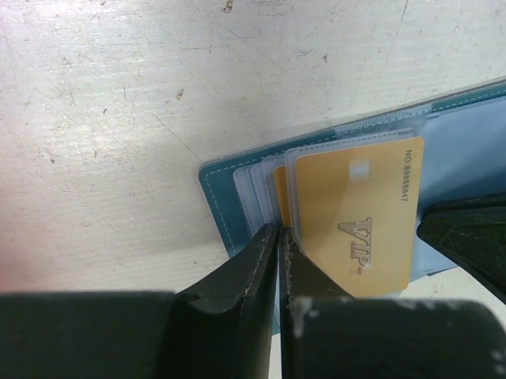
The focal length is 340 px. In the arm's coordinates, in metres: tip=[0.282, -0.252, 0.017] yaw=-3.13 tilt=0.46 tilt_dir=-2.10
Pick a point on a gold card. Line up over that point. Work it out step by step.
Gold card: pixel (356, 181)
Spot straight below the gripper: (272, 220)
Offset right in the image ≈ 0.033 m
Offset up in the image ≈ 0.023 m
Image right, in the arm's axes = (cos(yaw), sin(yaw)) = (cos(-3.13), sin(-3.13)) = (-1.000, -0.012)
Image up, in the arm's axes = (-sin(yaw), cos(yaw)) = (0.012, -1.000)
Move = offset right × image right + offset up × image up = 0.033 × (-1.000, -0.012) + 0.023 × (0.012, -1.000) = (-0.033, -0.023) m
Goal = tip + move = (0.282, -0.252) + (-0.033, -0.023) = (0.249, -0.275) m
Length of the move = √((-0.033)² + (-0.023)²) = 0.040 m
Lined up before the move (within 0.02 m)? 0.040 ≥ 0.02, so no
